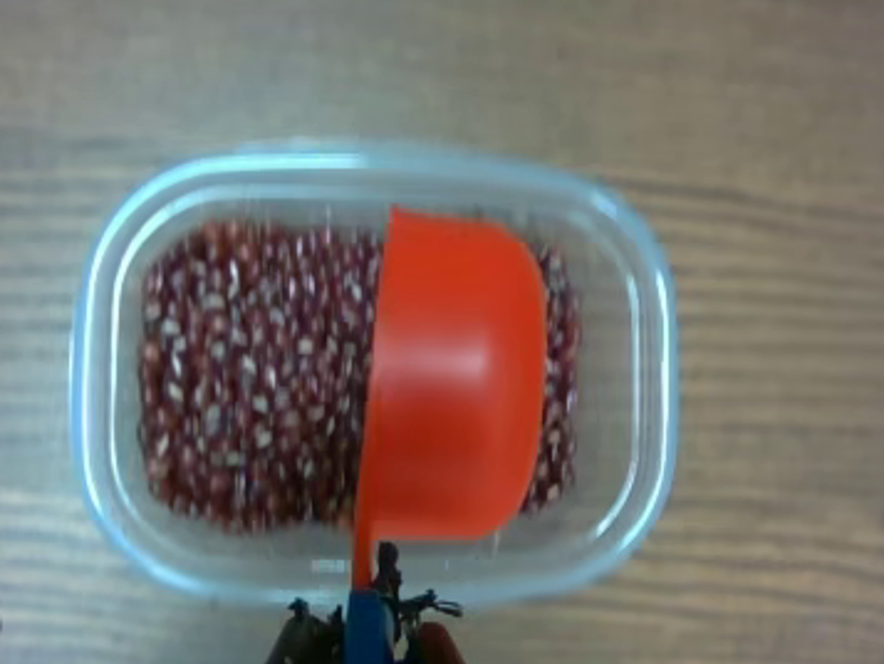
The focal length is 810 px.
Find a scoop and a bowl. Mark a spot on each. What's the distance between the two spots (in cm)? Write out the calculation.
Scoop: at (461, 313), depth: about 12.9 cm
Bowl: at (303, 184), depth: about 21.2 cm
Offset in the image plane: about 5.3 cm
Depth offset = 21.2 - 12.9 = 8.3 cm
Distance = sqrt(offset in the image plane^2 + depth offset^2) = sqrt(5.3^2 + 8.3^2) = 9.8 cm
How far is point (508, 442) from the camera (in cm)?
13.1
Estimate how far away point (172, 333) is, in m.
0.22
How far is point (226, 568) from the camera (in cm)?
20.5
